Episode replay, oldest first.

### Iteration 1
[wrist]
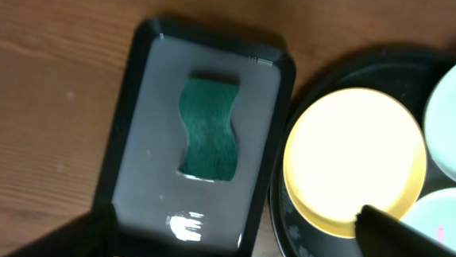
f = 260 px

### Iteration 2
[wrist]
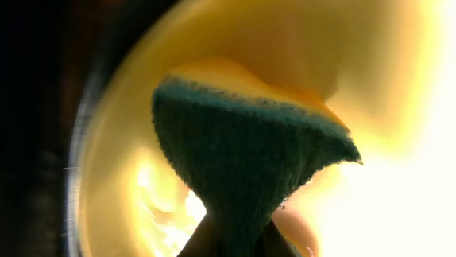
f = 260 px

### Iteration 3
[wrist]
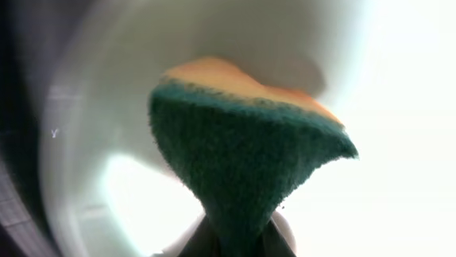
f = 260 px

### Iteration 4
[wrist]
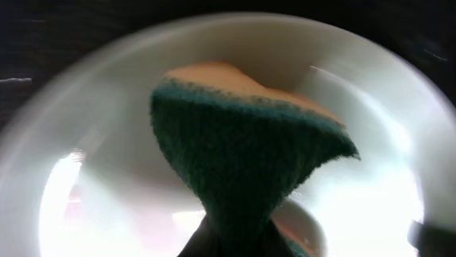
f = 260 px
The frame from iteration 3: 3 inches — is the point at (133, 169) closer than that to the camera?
no
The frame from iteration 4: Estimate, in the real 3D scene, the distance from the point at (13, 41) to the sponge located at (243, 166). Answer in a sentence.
The point at (13, 41) and the sponge located at (243, 166) are 3.4 inches apart.
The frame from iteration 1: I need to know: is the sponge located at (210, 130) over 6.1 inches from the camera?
yes
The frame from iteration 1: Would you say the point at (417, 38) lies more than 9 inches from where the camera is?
yes
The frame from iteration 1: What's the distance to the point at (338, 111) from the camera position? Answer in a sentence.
The point at (338, 111) has a depth from the camera of 12.9 inches.
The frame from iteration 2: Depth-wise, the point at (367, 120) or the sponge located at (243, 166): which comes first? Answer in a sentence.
Between the point at (367, 120) and the sponge located at (243, 166), the one that comes first in depth is the sponge located at (243, 166).
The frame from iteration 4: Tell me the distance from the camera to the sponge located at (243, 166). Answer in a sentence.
The depth of the sponge located at (243, 166) is 3.3 inches.
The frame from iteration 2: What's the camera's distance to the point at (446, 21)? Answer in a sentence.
Seen from the camera, the point at (446, 21) lies at a depth of 3.3 inches.
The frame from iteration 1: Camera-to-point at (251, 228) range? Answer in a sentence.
Seen from the camera, the point at (251, 228) lies at a depth of 12.7 inches.
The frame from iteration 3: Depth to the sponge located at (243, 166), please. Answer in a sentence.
Measured from the camera, the sponge located at (243, 166) is 2.7 inches away.
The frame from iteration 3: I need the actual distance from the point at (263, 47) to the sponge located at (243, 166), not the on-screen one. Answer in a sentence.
The estimated distance from the sponge located at (243, 166) to the point at (263, 47) is 1.7 inches.
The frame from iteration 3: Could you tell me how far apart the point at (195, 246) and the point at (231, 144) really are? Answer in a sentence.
The point at (195, 246) and the point at (231, 144) sit about 1.0 inches from each other.
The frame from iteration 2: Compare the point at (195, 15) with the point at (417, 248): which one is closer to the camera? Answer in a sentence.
Of the point at (195, 15) and the point at (417, 248), the shallower in depth is the point at (195, 15).
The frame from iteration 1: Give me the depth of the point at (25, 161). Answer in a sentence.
The estimated depth of the point at (25, 161) from the camera is 12.7 inches.
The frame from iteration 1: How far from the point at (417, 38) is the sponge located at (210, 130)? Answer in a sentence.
The direct distance between the sponge located at (210, 130) and the point at (417, 38) works out to 12.0 inches.
